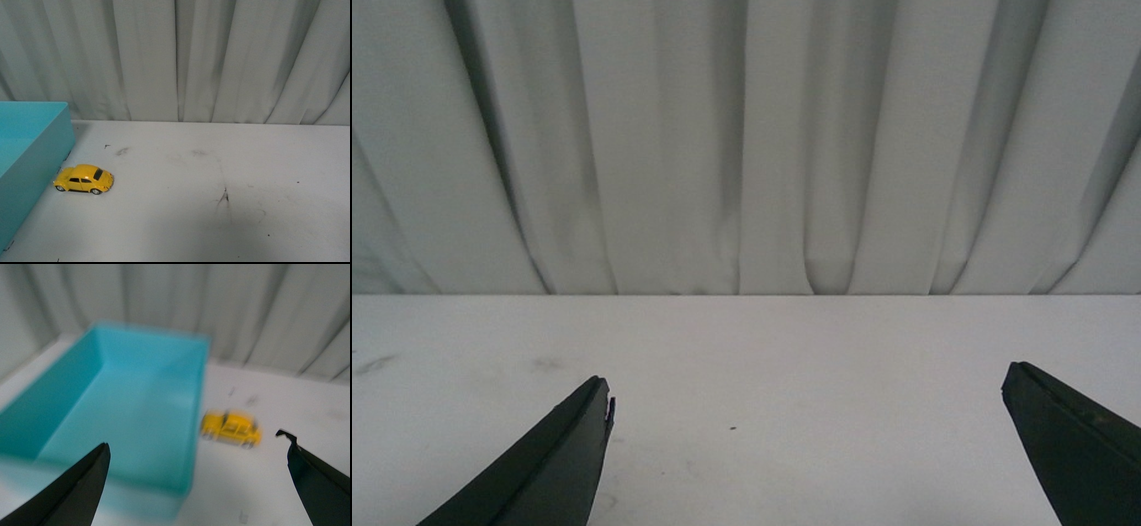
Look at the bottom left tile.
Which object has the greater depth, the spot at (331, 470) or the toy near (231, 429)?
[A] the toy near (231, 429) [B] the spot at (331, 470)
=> A
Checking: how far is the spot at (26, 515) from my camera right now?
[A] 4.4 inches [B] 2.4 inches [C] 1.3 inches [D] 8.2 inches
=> B
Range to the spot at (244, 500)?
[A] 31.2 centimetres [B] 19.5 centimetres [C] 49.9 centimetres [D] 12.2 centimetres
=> A
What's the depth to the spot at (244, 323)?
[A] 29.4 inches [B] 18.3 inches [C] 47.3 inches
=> B
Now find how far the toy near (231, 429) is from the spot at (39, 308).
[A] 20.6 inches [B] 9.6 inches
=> A
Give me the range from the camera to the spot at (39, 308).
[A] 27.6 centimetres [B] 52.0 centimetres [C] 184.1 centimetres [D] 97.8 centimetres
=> B
